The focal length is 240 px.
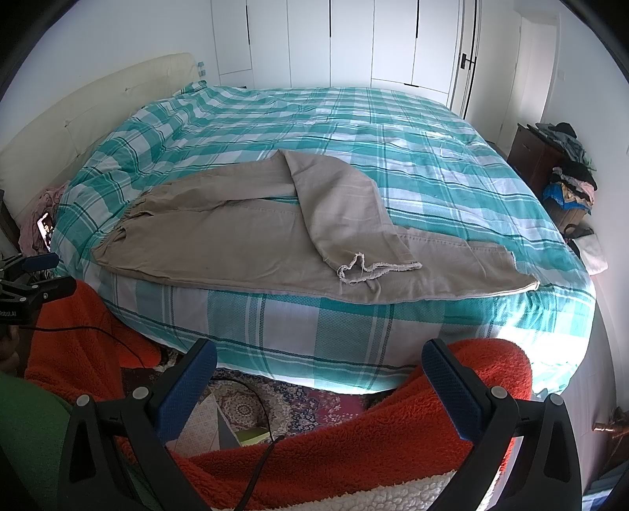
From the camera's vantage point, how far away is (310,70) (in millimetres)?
1708

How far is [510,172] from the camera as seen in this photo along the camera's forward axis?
56.7cm

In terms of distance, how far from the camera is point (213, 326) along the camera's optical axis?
34.6cm

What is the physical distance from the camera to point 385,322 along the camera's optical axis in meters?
0.313

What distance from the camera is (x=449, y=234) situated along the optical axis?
1.421 ft

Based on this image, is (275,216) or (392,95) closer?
(275,216)

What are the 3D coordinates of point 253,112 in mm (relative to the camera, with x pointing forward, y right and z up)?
(1023, -337, 814)

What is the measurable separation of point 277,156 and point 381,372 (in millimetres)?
582

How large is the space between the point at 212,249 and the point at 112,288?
26.6 centimetres

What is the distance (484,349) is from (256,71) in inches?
104.50

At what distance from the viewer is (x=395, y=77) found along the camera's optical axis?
1.641m

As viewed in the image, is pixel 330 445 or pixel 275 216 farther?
pixel 275 216

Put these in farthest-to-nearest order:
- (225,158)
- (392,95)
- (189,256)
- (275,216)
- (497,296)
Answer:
1. (392,95)
2. (225,158)
3. (275,216)
4. (189,256)
5. (497,296)

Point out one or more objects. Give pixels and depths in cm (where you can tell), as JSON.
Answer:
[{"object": "elastic waistband", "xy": [118, 232], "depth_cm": 41.5}, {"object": "cream headboard", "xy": [79, 118]}, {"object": "bed", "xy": [393, 130], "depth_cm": 77.7}]

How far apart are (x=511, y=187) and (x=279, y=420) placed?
0.998m

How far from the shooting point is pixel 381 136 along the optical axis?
28.79 inches

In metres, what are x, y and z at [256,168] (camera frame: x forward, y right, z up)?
(0.597, -0.168, 0.274)

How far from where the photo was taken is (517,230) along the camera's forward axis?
44.3cm
